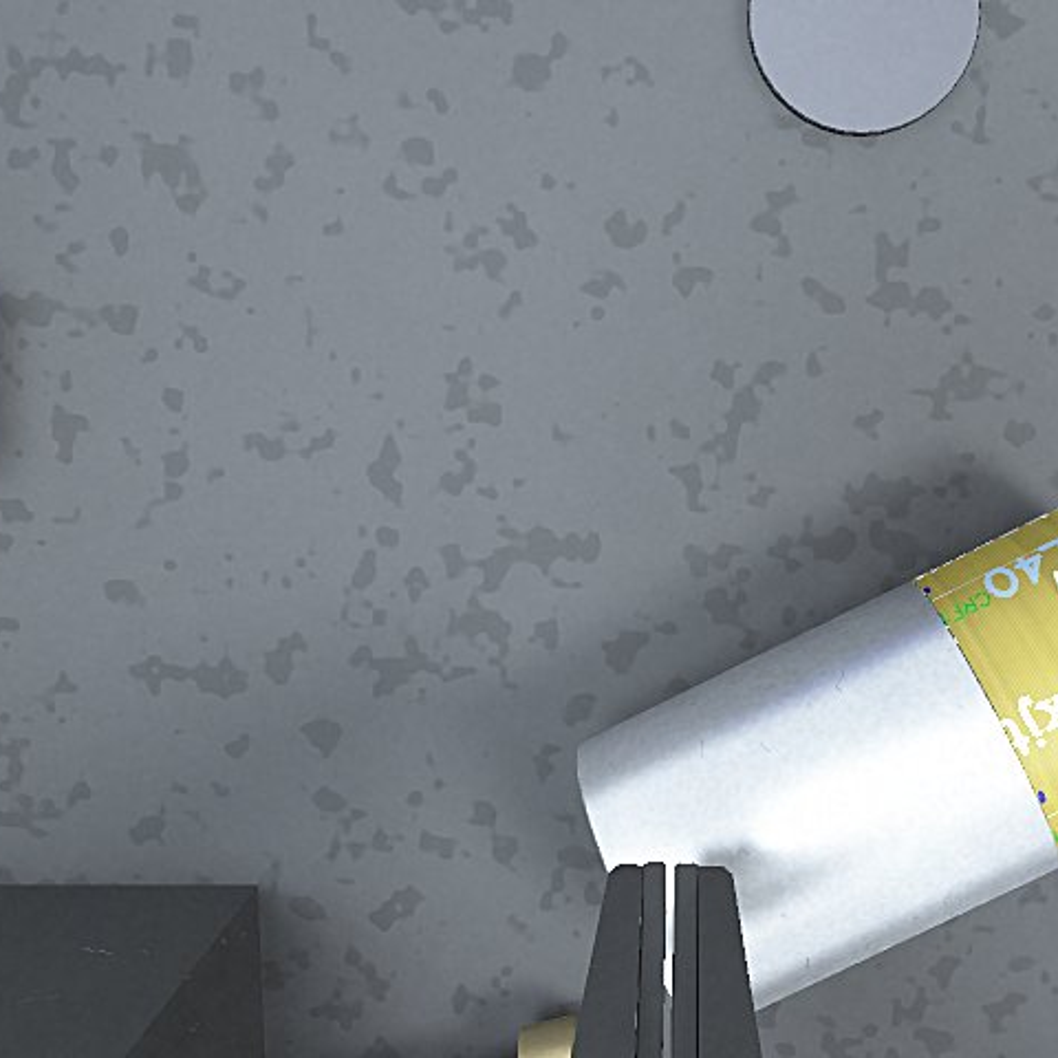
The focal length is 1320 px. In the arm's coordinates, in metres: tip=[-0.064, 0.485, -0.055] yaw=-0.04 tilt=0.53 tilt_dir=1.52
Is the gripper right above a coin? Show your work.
Coin: at (862, 58)
Spot straight below the gripper: (670, 808)
Offset right in the image ≈ 0.019 m
Offset up in the image ≈ 0.076 m
Image right, in the arm's axes = (cos(yaw), sin(yaw)) = (cos(-0.04), sin(-0.04)) = (0.999, -0.040)
Image up, in the arm's axes = (-sin(yaw), cos(yaw)) = (0.040, 0.999)
Move = offset right × image right + offset up × image up = 0.019 × (0.999, -0.040) + 0.076 × (0.040, 0.999) = (0.022, 0.075) m
New position = tip + move = (-0.064, 0.485) + (0.022, 0.075) = (-0.042, 0.560) m
Distance to move = √(0.022² + 0.075²) = 0.078 m
Lined up (within 0.02 m)? 0.078 ≥ 0.02, so no
